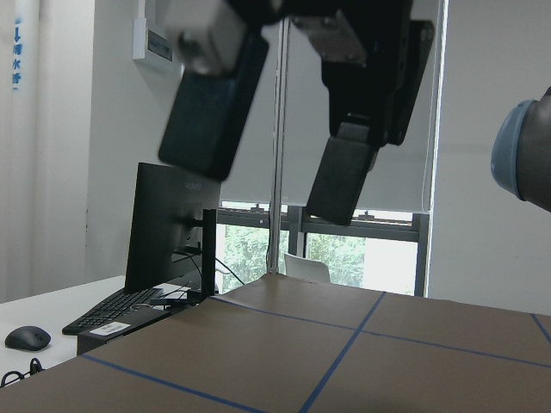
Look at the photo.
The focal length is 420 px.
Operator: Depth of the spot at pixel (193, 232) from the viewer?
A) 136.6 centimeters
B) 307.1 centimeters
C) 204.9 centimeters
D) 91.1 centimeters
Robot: A)
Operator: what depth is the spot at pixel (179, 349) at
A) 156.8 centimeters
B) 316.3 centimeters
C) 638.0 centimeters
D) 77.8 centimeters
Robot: D)
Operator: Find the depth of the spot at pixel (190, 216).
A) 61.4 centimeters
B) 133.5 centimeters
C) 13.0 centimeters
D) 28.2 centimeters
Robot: B)
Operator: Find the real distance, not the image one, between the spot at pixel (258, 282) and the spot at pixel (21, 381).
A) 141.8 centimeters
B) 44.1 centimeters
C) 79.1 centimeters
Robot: C)
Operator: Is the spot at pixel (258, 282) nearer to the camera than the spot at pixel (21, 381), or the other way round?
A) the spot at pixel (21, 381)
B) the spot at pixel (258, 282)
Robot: A)
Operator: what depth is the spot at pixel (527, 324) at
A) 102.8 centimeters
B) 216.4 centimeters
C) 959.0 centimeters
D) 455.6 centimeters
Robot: A)
